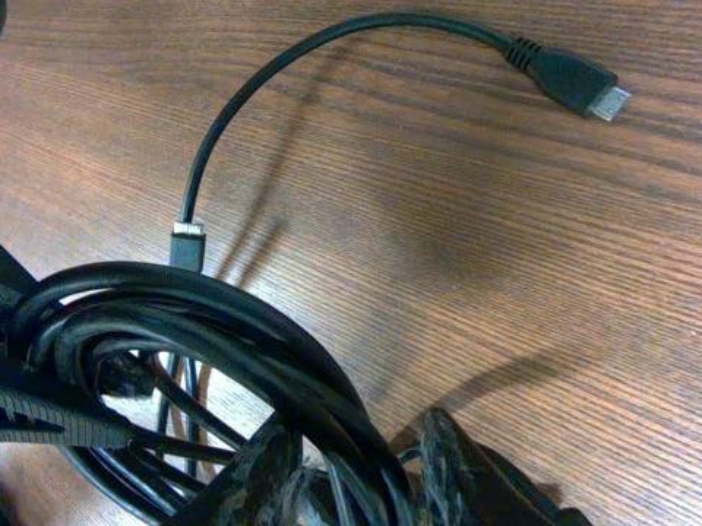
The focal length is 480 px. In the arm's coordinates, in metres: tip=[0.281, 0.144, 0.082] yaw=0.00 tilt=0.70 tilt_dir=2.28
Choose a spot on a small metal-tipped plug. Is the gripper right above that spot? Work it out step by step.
Small metal-tipped plug: pixel (590, 85)
Spot straight below the gripper: (372, 431)
Gap right in the picture ≈ 0.038 m
Gap up in the picture ≈ 0.100 m
Picture right, in the arm's axes = (cos(yaw), sin(yaw)) = (cos(0.00), sin(0.00)) = (1.000, 0.000)
Picture up, in the arm's axes = (-sin(yaw), cos(yaw)) = (0.000, 1.000)
Move = gap right * picture right + gap up * picture up = 0.038 * (1.000, 0.000) + 0.100 * (0.000, 1.000) = (0.038, 0.100) m
Goal = tip + move = (0.281, 0.144) + (0.038, 0.100) = (0.319, 0.244) m
Length of the move = sqrt(0.038^2 + 0.100^2) = 0.107 m
Lined up (within 0.02 m)? 0.107 >= 0.02, so no
